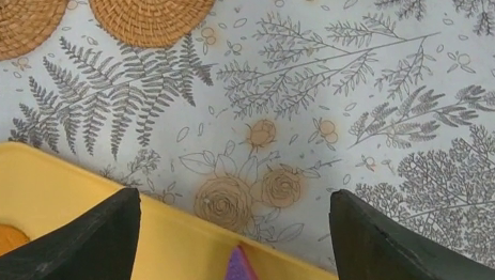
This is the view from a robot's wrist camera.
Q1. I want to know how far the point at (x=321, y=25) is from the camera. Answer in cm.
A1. 33.2

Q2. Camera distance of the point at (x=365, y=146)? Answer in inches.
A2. 12.5

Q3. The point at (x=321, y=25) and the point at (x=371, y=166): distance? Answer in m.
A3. 0.107

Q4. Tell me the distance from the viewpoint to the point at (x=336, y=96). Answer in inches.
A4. 12.7

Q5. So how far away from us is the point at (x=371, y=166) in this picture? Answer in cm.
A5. 31.5

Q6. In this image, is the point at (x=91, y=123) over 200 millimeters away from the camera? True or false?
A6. true

